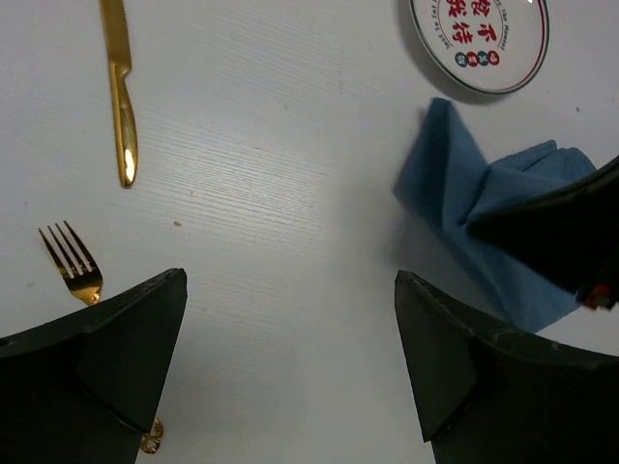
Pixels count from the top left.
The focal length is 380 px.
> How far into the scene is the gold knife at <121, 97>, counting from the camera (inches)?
Approximately 12.6 inches.
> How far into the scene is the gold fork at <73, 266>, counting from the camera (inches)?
Approximately 11.9 inches.
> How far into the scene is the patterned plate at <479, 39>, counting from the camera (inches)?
Approximately 17.7 inches.
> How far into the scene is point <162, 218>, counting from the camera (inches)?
Approximately 12.9 inches.
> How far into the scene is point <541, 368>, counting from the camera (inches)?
Approximately 2.2 inches.
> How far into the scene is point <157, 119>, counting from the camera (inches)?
Approximately 13.0 inches.
